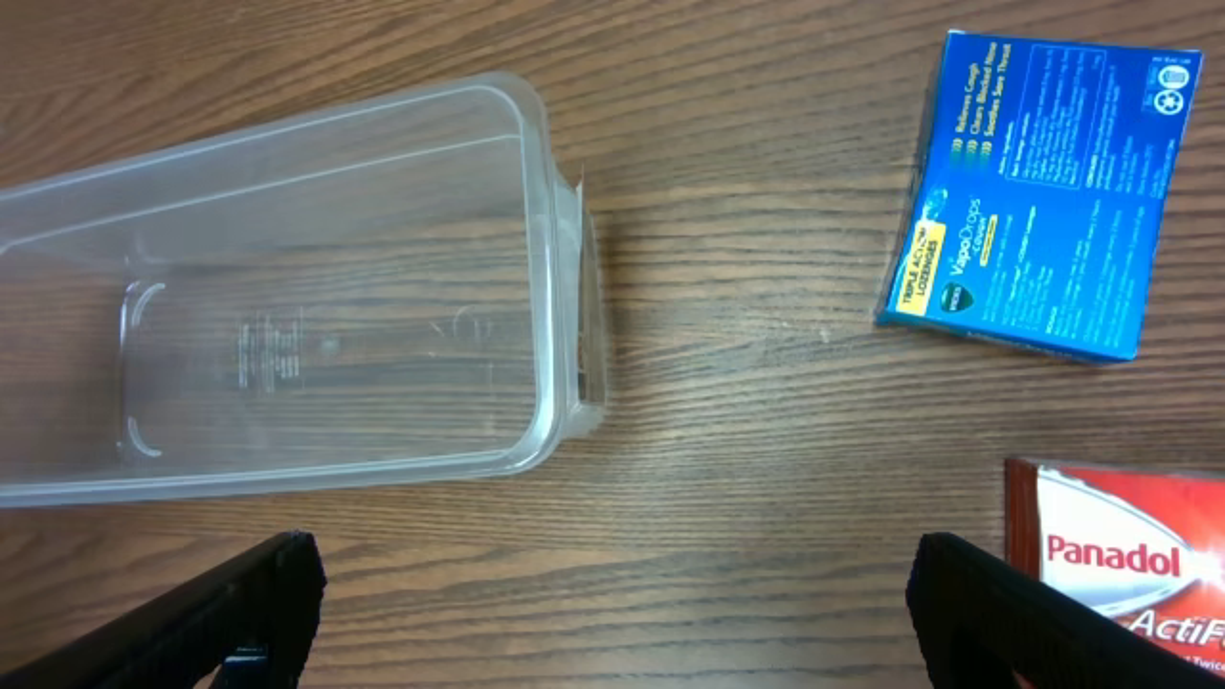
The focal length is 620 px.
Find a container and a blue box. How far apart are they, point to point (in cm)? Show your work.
Container: at (299, 288), depth ≈ 34.0 cm
Blue box: at (1057, 117), depth ≈ 22.3 cm
Offset in the image plane ≈ 33.6 cm
Depth offset = 34.0 - 22.3 = 11.7 cm
Distance = sqrt(offset in the image plane^2 + depth offset^2) = sqrt(33.6^2 + 11.7^2) = 35.6 cm
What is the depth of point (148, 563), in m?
0.345
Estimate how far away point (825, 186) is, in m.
0.272
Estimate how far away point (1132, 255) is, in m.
0.211
